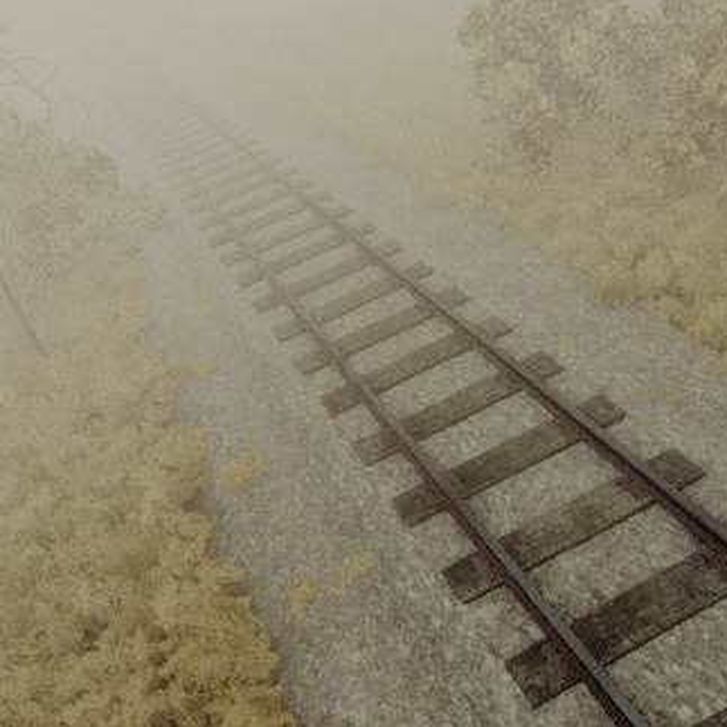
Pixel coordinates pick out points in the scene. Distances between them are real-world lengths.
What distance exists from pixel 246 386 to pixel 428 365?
2604mm

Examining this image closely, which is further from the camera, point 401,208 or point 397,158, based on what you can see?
point 397,158

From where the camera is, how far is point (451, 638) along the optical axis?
19.1 ft

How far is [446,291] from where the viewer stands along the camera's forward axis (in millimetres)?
10060

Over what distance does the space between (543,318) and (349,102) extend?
12.4 m

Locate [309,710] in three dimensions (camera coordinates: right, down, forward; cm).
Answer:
(-45, 286, 581)

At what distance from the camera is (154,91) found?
87.5 ft

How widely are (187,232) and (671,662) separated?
12.0 meters

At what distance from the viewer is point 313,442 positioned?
8301mm

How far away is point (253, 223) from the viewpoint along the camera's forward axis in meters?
13.8

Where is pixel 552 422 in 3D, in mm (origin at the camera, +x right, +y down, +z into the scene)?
(1935, 610, 7456)

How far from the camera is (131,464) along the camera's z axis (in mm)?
9305

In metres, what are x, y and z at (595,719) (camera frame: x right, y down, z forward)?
(1.63, 2.51, 5.03)

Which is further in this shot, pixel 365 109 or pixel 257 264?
pixel 365 109

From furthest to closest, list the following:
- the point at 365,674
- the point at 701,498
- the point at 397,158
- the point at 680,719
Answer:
1. the point at 397,158
2. the point at 701,498
3. the point at 365,674
4. the point at 680,719

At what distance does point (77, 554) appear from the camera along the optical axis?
822 centimetres

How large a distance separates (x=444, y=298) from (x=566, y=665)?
5.58 meters

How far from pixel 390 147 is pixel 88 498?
1056 centimetres

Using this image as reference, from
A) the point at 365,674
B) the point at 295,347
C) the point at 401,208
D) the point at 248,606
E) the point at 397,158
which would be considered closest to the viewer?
the point at 365,674

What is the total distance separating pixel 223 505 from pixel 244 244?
19.4ft

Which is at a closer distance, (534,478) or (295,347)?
(534,478)

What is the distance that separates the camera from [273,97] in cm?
2180
